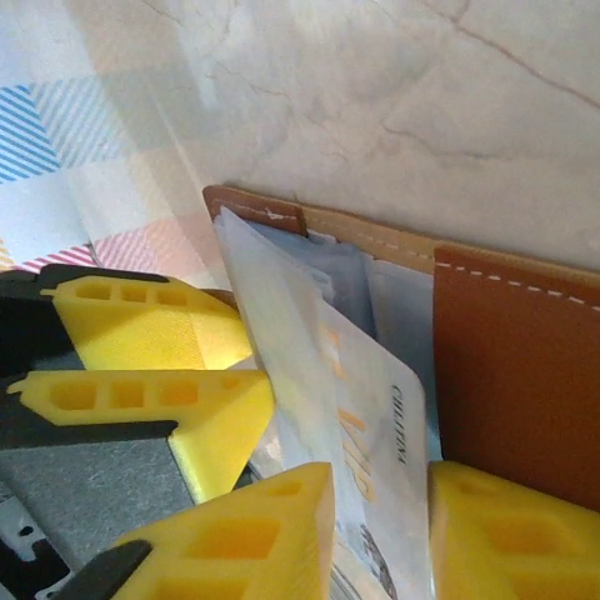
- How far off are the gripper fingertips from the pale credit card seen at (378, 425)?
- 0.013 meters.
